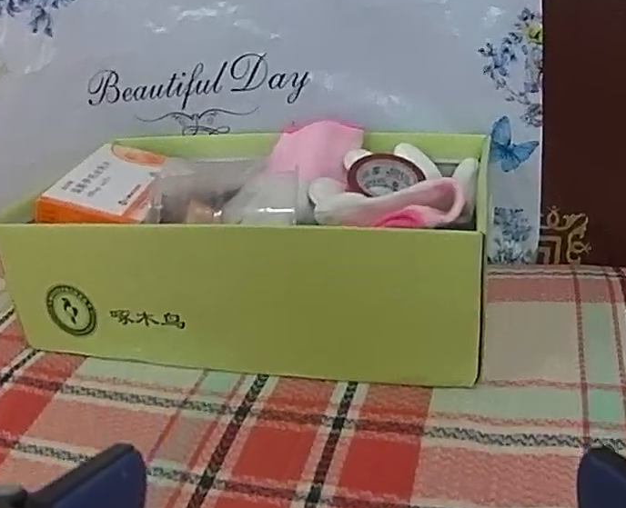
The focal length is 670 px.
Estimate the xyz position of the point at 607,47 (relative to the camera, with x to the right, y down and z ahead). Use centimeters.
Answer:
(18.7, -13.5, 39.3)

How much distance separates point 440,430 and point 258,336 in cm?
10.6

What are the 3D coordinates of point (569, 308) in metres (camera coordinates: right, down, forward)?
(0.156, 0.033, 0.392)

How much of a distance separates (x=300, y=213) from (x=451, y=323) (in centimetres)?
12.8

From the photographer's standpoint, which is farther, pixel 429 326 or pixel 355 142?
pixel 355 142

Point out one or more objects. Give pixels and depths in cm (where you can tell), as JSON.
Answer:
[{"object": "red tape roll", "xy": [388, 171]}, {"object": "light green box", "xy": [247, 296], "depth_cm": 34.1}]

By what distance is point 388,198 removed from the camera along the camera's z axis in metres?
0.342

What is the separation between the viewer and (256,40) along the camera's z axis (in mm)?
446

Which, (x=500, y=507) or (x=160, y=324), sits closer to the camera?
(x=500, y=507)

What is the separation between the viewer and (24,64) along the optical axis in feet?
1.609

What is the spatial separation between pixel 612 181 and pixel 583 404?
181 millimetres

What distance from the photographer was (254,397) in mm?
348

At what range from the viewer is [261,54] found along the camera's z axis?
0.449 m

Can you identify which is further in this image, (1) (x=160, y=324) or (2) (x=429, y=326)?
(1) (x=160, y=324)

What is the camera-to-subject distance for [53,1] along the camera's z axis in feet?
1.524

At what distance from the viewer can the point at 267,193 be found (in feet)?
1.367

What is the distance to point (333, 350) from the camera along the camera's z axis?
13.56 inches

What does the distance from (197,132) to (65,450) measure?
25.3cm
